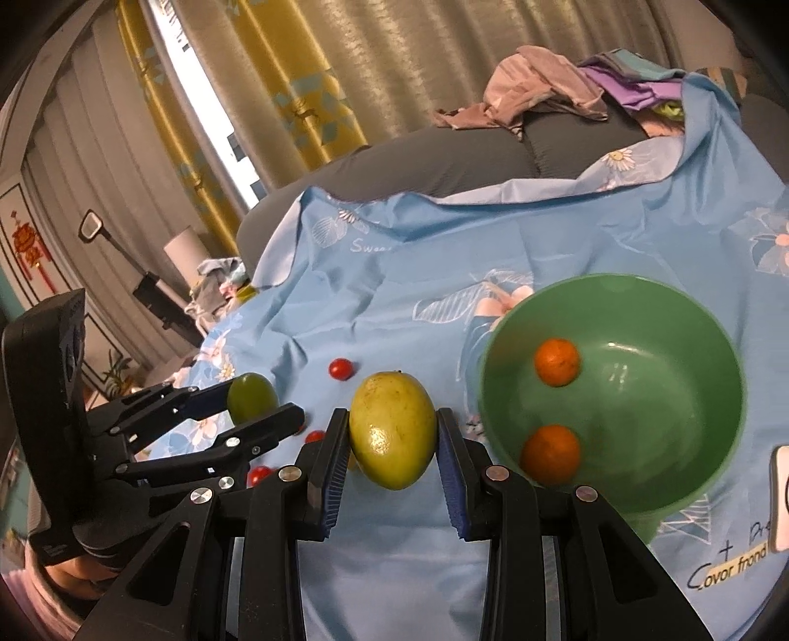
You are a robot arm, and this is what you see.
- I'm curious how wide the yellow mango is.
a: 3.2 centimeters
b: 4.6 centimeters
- a
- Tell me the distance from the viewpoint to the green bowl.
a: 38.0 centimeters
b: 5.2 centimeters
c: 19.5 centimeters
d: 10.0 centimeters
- c
